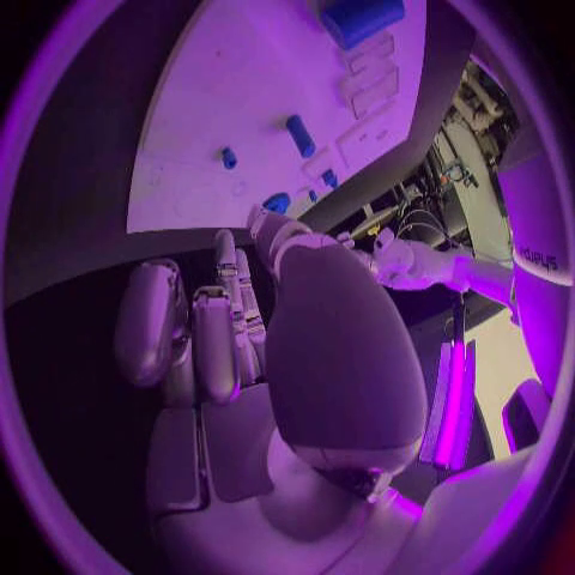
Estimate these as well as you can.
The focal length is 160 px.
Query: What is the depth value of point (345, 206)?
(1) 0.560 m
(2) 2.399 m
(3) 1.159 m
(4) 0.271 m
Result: 1
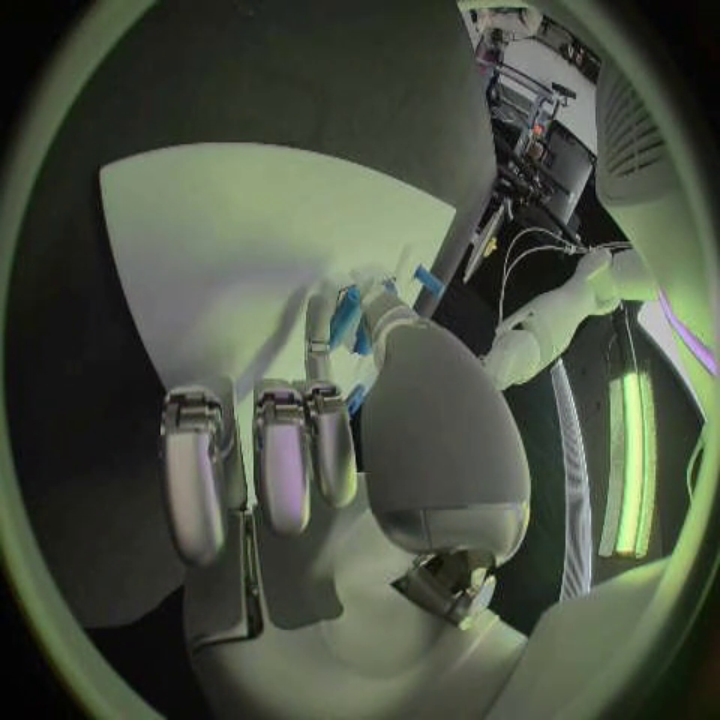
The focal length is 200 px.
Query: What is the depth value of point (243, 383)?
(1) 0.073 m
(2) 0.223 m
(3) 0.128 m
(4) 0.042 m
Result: 3
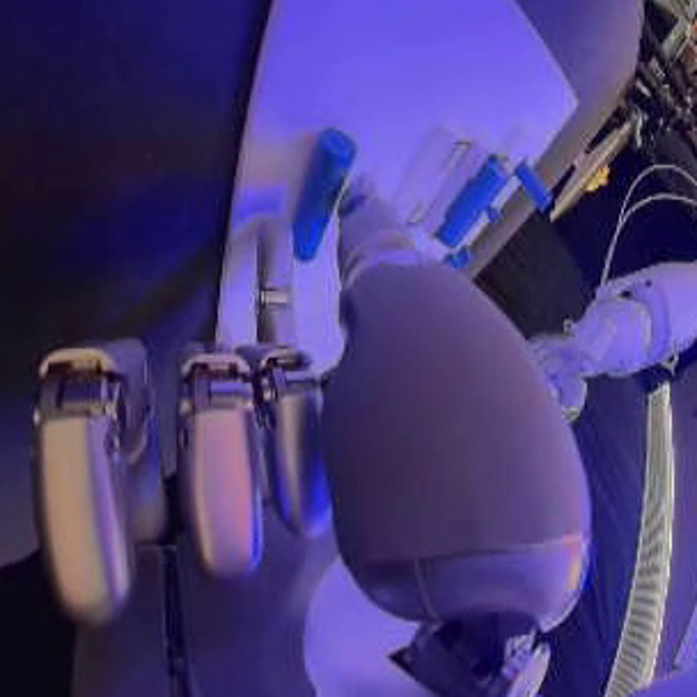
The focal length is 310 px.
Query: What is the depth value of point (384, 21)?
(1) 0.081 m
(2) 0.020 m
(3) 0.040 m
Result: 1
